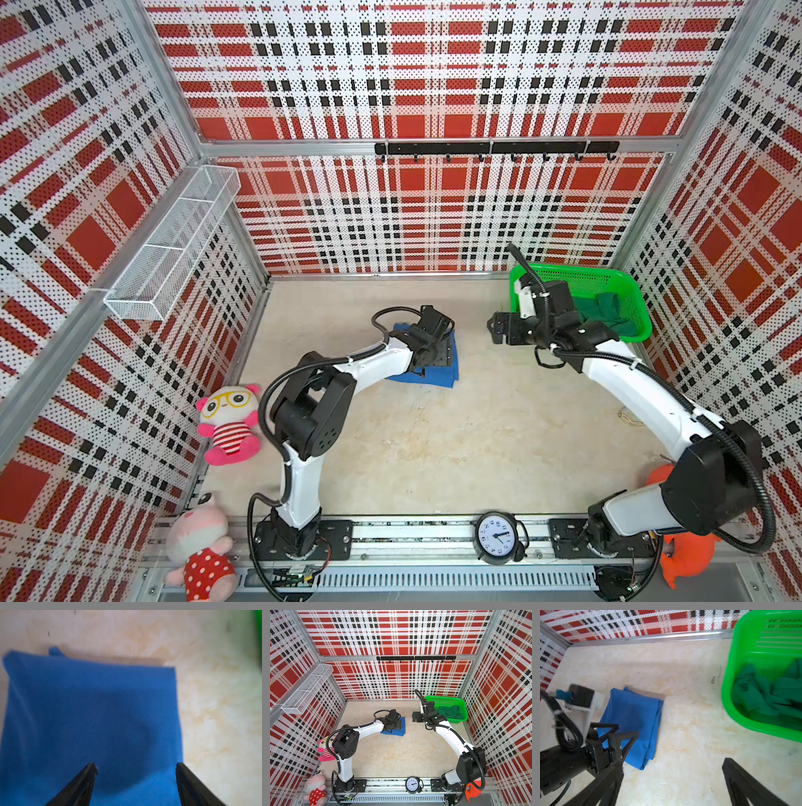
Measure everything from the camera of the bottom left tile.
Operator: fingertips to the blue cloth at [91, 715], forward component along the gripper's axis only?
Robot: 5.5 centimetres along the approach axis.
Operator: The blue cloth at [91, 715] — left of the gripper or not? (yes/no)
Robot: yes
